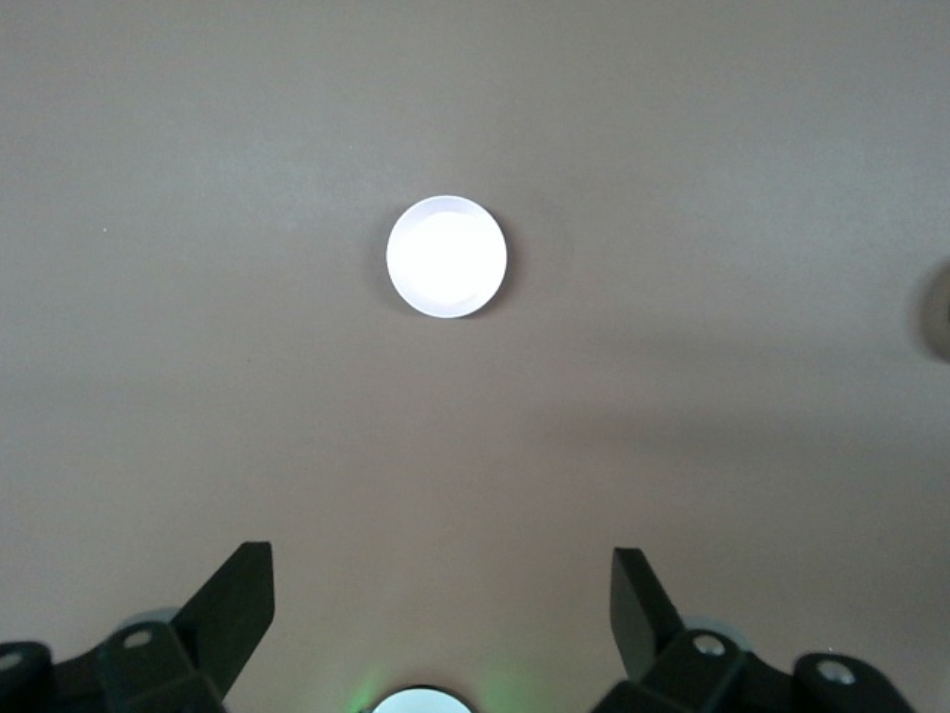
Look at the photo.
- width of the white bowl: 12.5 cm
